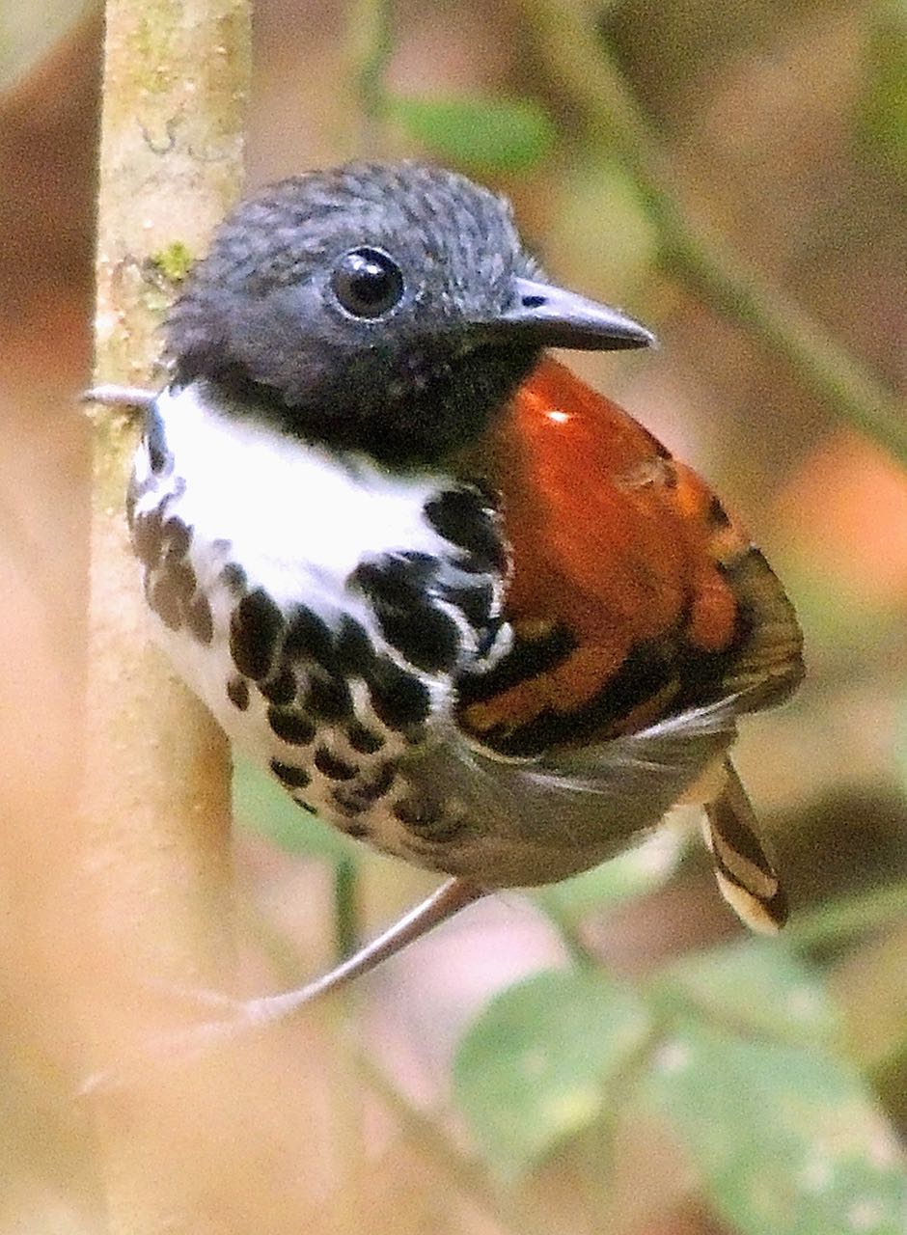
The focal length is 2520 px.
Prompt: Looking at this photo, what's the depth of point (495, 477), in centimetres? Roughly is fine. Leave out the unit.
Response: 25

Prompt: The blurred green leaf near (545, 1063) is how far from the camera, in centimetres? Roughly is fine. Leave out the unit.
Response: 34

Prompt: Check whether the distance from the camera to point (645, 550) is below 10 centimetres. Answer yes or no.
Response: No

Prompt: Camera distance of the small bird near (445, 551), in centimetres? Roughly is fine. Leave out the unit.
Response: 25

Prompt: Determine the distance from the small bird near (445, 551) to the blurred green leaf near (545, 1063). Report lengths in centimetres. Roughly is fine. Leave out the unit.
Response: 11

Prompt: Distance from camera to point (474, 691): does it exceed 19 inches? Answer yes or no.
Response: No

